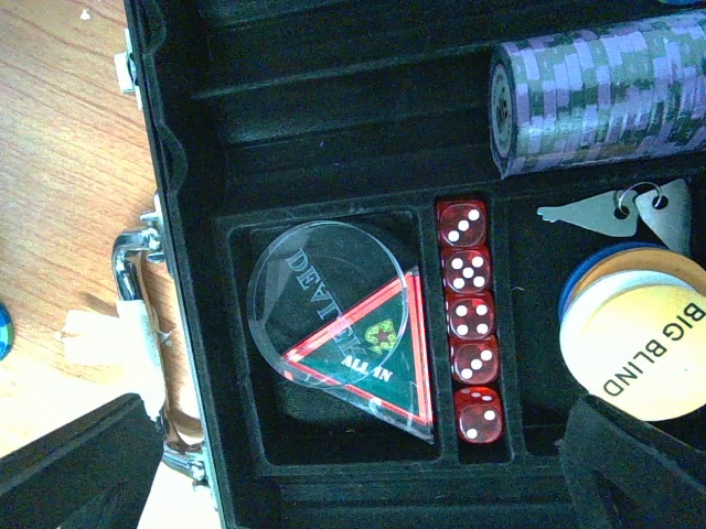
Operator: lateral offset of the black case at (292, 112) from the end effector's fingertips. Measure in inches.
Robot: left 1.0
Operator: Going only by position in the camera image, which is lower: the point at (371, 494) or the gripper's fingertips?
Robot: the point at (371, 494)
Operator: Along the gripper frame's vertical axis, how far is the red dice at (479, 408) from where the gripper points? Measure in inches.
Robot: down 1.7
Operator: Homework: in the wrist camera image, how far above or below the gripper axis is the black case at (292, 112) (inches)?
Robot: up 2.1
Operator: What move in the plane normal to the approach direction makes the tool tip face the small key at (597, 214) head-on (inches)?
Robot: right 3.3, then up 0.8
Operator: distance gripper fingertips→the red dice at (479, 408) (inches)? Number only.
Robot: 3.1
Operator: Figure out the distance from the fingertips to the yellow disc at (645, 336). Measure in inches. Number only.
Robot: 4.1
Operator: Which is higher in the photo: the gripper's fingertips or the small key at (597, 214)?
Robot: the small key at (597, 214)
